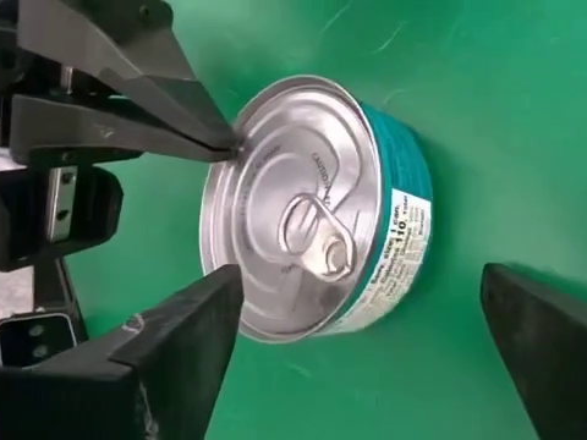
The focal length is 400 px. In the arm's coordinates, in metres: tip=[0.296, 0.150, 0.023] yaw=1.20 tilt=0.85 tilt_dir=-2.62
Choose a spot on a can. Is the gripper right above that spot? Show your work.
Can: pixel (317, 215)
Going straight down, the gripper lands at: (377, 286)
Gap right in the image ≈ -0.018 m
Gap up in the image ≈ 0.021 m
Image right, in the arm's axes = (cos(yaw), sin(yaw)) = (cos(1.20), sin(1.20)) = (0.362, 0.932)
Image up, in the arm's axes = (-sin(yaw), cos(yaw)) = (-0.932, 0.362)
Move = gap right × image right + gap up × image up = -0.018 × (0.362, 0.932) + 0.021 × (-0.932, 0.362) = (-0.026, -0.009) m
New position = tip + move = (0.296, 0.150) + (-0.026, -0.009) = (0.270, 0.141) m
Length of the move = √((-0.026)² + (-0.009)²) = 0.028 m
Lined up (within 0.02 m)? 0.028 ≥ 0.02, so no
